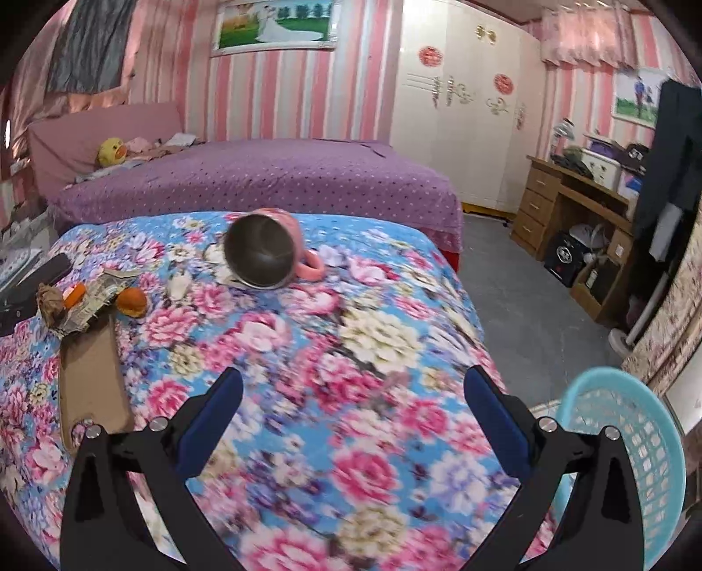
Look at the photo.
farther of the point at x=219, y=150 and the point at x=170, y=261: point at x=219, y=150
camera-to-point at x=245, y=483 distance (centimeters): 11.3
the point at x=324, y=157 camera depth (centimeters): 110.7
the point at x=567, y=250 camera depth (centimeters): 141.5
measured distance the point at x=296, y=374 to the point at x=219, y=150 (centimeters): 172.5
the point at x=296, y=374 depth estimate (centimeters): 18.7
